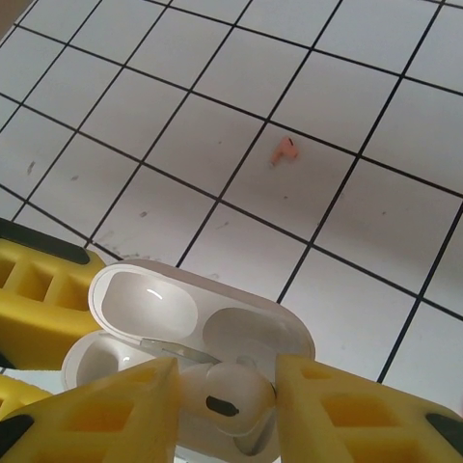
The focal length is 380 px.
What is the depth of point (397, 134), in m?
0.363
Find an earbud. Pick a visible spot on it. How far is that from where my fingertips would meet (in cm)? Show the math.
Where the fingertips would meet: at (226, 376), depth ≈ 9.3 cm
Earbud: at (231, 394), depth ≈ 8.8 cm
Forward = object depth - fingertip depth = 8.8 - 9.3 = -0.5 cm
Right of the fingertips ≈ 0.1 cm
Down from the fingertips ≈ 0.2 cm
Distance = sqrt(forward^2 + right^2 + down^2) = sqrt((-0.5)^2 + 0.1^2 + 0.2^2) = 0.5 cm
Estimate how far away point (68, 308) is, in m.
0.108
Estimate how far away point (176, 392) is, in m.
0.089
